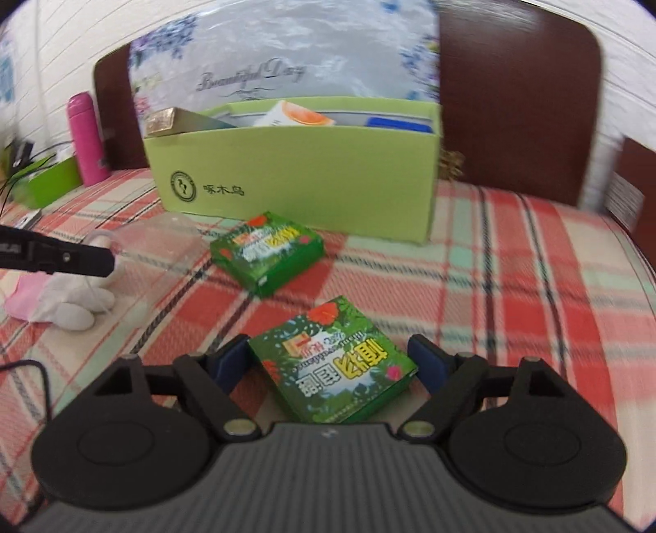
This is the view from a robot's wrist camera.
<question>Which object, the green box near (332, 364) or the light green open carton near (295, 172), has more distance to the camera?</question>
<answer>The light green open carton.</answer>
<question>Estimate the distance from the camera to pixel (454, 41).</question>
<answer>Roughly 244 mm.</answer>
<question>Looking at this photo, is pixel (159, 481) farther from the camera than pixel (83, 192)?</question>
<answer>No.</answer>
<question>What's the distance to pixel (257, 298) from the camera position?</question>
<answer>Roughly 195 mm.</answer>
<question>Where along the depth axis is pixel (176, 161), counting from the camera?</question>
<answer>Roughly 253 mm.</answer>
<question>How much distance separates the camera from pixel (375, 14)?</question>
<answer>Roughly 250 mm.</answer>
<question>What's the camera depth reading for pixel (363, 352)?</question>
<answer>Roughly 124 mm.</answer>
